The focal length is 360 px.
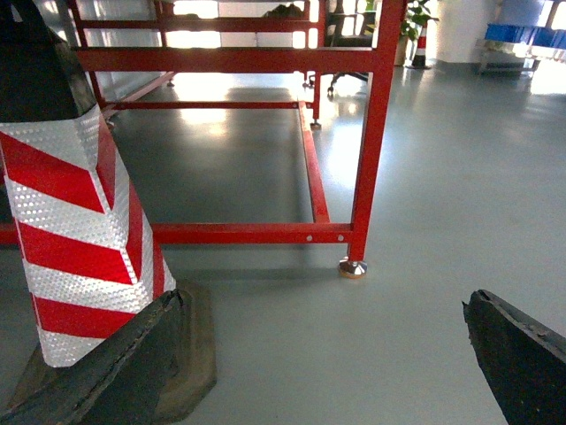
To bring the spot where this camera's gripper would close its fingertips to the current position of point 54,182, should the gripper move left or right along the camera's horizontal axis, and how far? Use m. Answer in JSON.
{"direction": "left", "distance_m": 0.337}

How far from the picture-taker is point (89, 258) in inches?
21.71

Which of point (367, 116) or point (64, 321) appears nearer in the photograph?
point (64, 321)

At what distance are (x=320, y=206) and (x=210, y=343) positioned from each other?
0.478 meters

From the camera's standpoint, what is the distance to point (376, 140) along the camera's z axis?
77.6cm

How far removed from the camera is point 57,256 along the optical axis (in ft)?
1.767

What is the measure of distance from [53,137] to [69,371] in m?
0.511

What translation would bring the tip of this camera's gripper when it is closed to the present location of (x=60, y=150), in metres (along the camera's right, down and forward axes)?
(-0.320, -0.119, 0.381)

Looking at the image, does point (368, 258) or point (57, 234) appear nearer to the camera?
point (57, 234)

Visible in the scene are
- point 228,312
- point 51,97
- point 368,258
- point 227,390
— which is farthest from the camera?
point 368,258

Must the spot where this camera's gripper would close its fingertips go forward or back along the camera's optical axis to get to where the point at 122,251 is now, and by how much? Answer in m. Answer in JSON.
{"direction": "forward", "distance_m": 0.462}

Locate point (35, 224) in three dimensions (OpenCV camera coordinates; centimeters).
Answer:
(-36.7, 0.6, 51.4)

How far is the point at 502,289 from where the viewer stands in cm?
90.9

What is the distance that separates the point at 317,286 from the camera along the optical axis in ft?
3.102

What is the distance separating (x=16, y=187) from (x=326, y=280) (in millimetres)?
709

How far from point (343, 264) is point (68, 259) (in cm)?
66.4

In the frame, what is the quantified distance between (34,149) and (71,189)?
67 millimetres

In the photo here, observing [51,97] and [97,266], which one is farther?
[97,266]

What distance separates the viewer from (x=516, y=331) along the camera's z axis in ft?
0.268

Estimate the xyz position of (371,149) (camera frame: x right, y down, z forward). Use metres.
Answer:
(0.185, -0.158, 0.787)

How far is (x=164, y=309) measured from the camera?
8.7 cm

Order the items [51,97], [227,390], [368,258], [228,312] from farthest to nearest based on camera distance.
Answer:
1. [368,258]
2. [228,312]
3. [227,390]
4. [51,97]

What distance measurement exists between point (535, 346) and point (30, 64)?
0.568 meters

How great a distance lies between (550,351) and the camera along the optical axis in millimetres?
75

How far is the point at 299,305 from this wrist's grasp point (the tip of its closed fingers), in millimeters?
809

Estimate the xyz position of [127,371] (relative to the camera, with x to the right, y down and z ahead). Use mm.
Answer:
(-33, 31, 72)

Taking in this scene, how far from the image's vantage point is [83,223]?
1.732 ft
